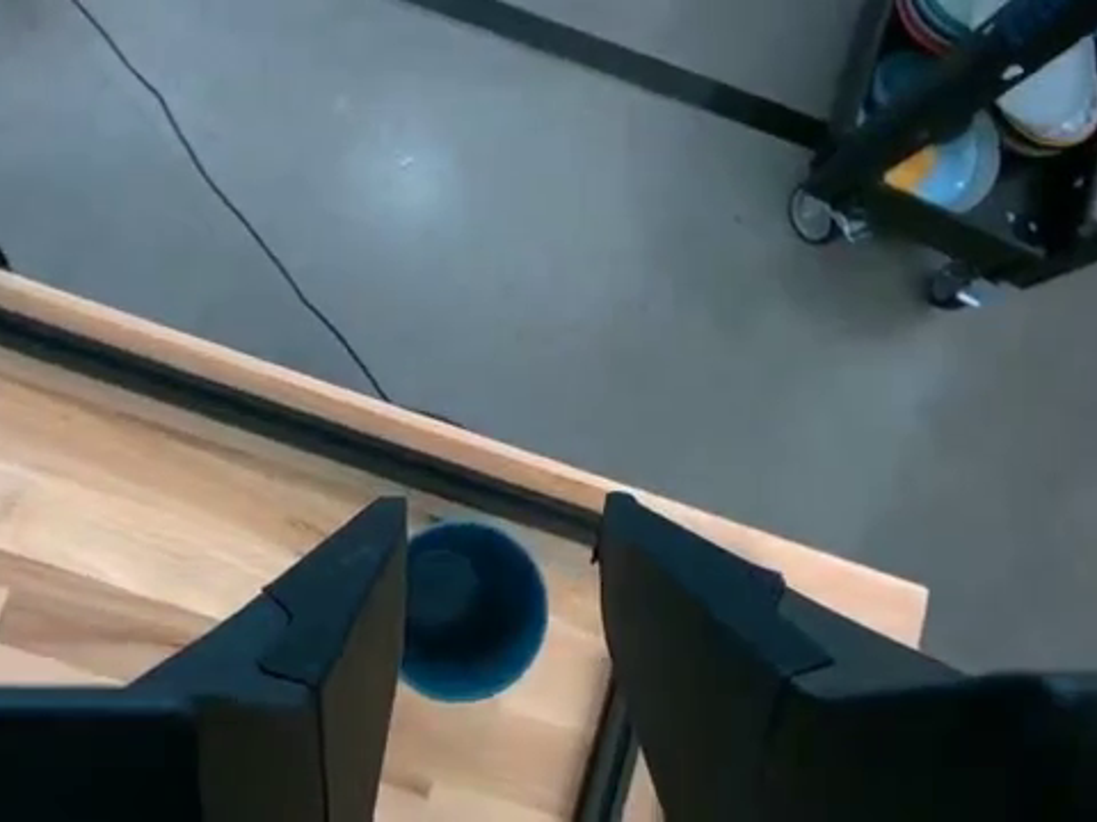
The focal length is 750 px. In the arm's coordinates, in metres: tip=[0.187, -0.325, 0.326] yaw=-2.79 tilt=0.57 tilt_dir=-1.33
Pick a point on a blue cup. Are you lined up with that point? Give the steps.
Blue cup: at (474, 583)
Spot straight below the gripper: (432, 561)
Gap right in the picture ≈ 0.021 m
Gap up in the picture ≈ -0.012 m
Picture right, in the arm's axes = (cos(yaw), sin(yaw)) = (cos(-2.79), sin(-2.79)) = (-0.939, -0.344)
Picture up, in the arm's axes = (-sin(yaw), cos(yaw)) = (0.344, -0.939)
Move = gap right × picture right + gap up × picture up = 0.021 × (-0.939, -0.344) + (-0.012) × (0.344, -0.939) = (-0.024, 0.004) m
Target = tip + move = (0.187, -0.325) + (-0.024, 0.004) = (0.163, -0.321) m
Distance to move = √((-0.024)² + 0.004²) = 0.024 m
Lined up (within 0.02 m)? 0.024 ≥ 0.02, so no
